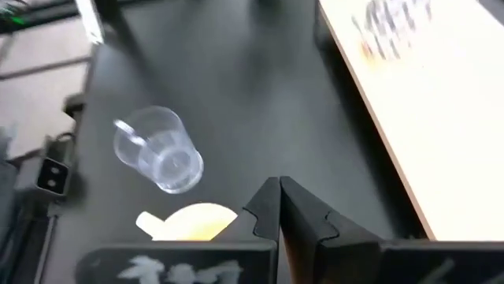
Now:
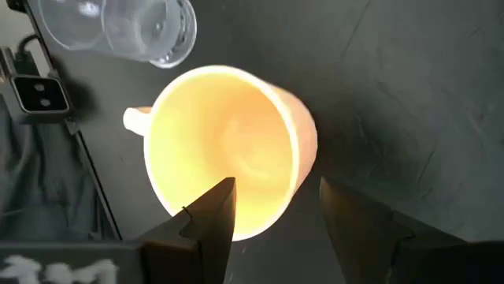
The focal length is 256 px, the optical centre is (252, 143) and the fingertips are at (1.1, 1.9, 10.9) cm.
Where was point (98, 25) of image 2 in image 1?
[139, 151]
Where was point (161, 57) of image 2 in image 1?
[167, 184]
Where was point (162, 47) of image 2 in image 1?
[172, 179]
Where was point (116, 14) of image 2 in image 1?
[150, 148]
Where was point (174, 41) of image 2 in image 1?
[183, 178]
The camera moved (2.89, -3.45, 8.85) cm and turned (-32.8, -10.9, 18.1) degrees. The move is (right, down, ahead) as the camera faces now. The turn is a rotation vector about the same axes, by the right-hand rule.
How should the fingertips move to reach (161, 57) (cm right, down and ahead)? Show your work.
Match in image 1: (167, 184)
Lens distortion: small
Corrected for the turn = (167, 184) rotated by (32.8, 10.9, -18.1) degrees = (209, 52)
Disparity in x = 209 - 161 = 48 px
Pixels from centre = 209 - 252 = -43 px
Depth = (focal length * move right - pixels from centre * move ahead) / disparity = (256 * 2.89 - (-43) * 8.85) / 48 = (739.84 - (-380.55)) / 48 = 1120.39 / 48 = 23.3 cm
Right of the camera = (x - centre x) * depth / focal length = (161 - 252) * 23.3 / 256 = -8.3 cm
Down from the camera = (y - centre y) * depth / focal length = (57 - 143) * 23.3 / 256 = -7.8 cm
From the fingertips = (right, down, depth) - fingertips = (-8.3, -7.8, 23.3) - (1.1, 1.9, 10.9) = (-9.4, -9.7, 12.4) cm
Between the fingers? no
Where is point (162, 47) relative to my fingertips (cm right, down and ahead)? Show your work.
Match in image 1: (172, 179)
Lens distortion: small
Corrected for the turn = (172, 179) rotated by (32.8, 10.9, -18.1) degrees = (211, 46)
Disparity in x = 211 - 162 = 49 px
Pixels from centre = 211 - 252 = -41 px
Depth = (focal length * move right - pixels from centre * move ahead) / disparity = (256 * 2.89 - (-41) * 8.85) / 49 = (739.84 - (-362.85)) / 49 = 1102.69 / 49 = 22.5 cm
Right of the camera = (x - centre x) * depth / focal length = (162 - 252) * 22.5 / 256 = -7.9 cm
Down from the camera = (y - centre y) * depth / focal length = (47 - 143) * 22.5 / 256 = -8.4 cm
From the fingertips = (right, down, depth) - fingertips = (-7.9, -8.4, 22.5) - (1.1, 1.9, 10.9) = (-9.0, -10.3, 11.6) cm
Between the fingers? no
